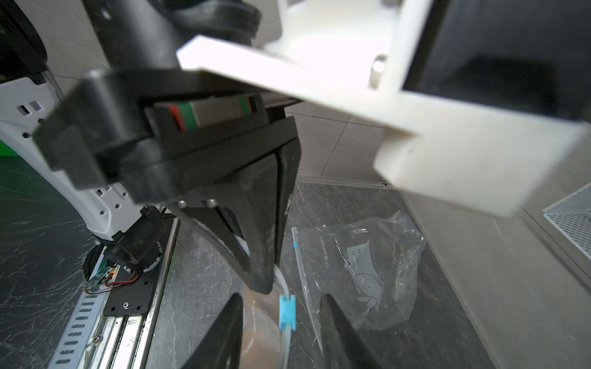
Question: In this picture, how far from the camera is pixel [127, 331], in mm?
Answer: Depth: 358 mm.

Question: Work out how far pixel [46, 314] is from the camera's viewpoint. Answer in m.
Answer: Close to 0.347 m.

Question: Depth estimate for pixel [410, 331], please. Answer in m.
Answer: 0.456 m or so.

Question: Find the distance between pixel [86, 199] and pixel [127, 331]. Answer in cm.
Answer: About 23.5 cm apart.

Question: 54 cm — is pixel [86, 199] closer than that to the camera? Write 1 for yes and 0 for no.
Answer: 1

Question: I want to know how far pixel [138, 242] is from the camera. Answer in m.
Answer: 0.337 m from the camera.

